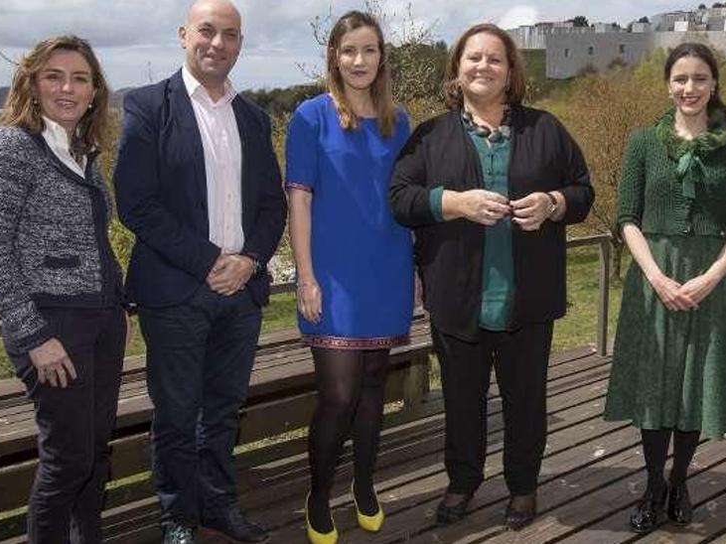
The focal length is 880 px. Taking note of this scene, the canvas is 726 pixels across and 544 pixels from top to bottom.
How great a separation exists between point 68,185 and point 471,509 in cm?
210

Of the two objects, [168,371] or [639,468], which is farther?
[639,468]

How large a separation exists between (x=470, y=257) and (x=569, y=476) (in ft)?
4.94

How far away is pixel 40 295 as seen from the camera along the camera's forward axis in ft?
9.25

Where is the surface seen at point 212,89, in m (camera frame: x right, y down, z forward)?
(-0.53, -0.65, 3.20)

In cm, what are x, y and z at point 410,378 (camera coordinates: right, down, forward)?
(31, 69, 569)

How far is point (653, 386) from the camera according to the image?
10.9 feet

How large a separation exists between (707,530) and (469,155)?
1821 mm

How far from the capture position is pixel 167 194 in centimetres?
313

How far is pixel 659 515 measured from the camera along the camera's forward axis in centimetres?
354

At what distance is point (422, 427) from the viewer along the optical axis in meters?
4.96

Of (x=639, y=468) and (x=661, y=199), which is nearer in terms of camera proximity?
(x=661, y=199)

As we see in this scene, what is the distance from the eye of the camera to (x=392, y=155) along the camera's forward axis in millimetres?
3260

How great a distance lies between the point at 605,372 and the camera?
6.04m

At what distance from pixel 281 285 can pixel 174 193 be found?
8.13ft

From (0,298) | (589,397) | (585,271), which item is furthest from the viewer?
(585,271)

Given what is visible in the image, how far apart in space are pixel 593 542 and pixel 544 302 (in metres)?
1.01

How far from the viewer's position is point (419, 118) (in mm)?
23680

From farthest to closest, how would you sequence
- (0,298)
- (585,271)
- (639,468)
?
(585,271) → (639,468) → (0,298)

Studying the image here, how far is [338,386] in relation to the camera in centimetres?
331

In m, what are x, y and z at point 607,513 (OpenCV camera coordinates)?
(1.04, 1.03, 3.68)

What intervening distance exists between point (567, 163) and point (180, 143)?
1402 mm

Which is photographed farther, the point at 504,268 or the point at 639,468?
the point at 639,468
